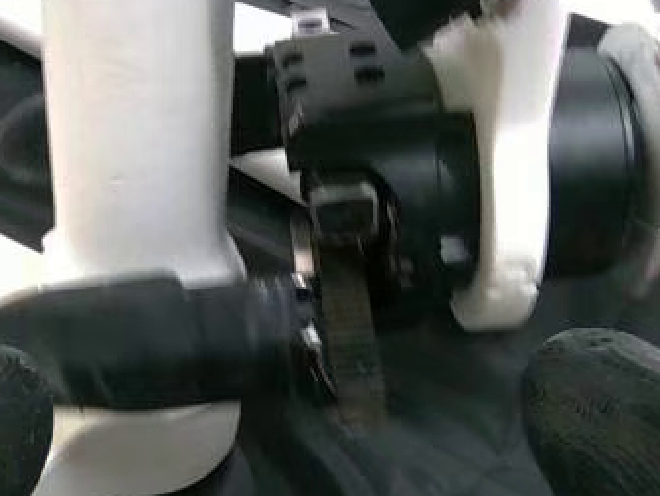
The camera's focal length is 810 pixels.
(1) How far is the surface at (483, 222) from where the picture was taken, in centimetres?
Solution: 15.4cm
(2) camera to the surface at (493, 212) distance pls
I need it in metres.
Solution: 0.152m
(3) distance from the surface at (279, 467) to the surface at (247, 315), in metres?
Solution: 0.084m
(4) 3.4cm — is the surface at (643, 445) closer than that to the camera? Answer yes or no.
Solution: No
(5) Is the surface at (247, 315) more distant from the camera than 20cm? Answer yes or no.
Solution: No
